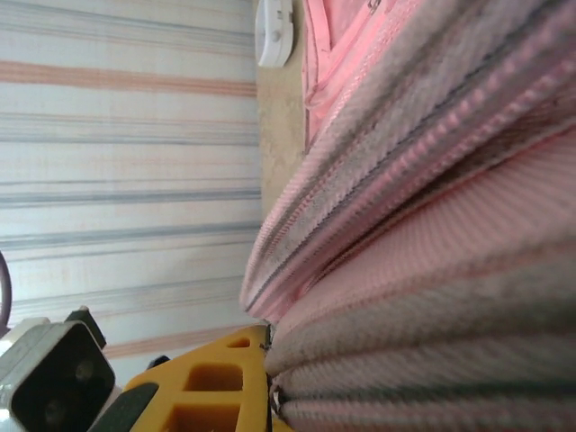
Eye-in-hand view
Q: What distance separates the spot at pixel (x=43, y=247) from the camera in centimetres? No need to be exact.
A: ~64 cm
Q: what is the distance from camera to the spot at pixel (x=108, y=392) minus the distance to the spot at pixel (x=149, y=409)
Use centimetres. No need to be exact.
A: ~11 cm
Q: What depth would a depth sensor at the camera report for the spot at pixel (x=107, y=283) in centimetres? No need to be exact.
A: ~68 cm
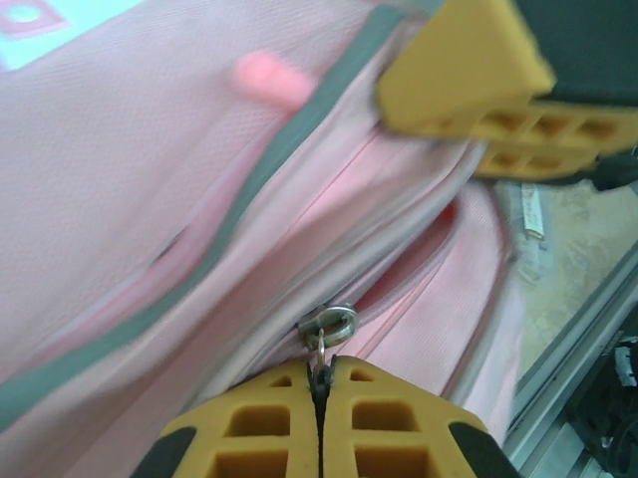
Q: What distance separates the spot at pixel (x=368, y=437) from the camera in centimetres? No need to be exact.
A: ~6 cm
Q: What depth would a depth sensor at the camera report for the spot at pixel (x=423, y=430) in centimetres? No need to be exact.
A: ~6 cm
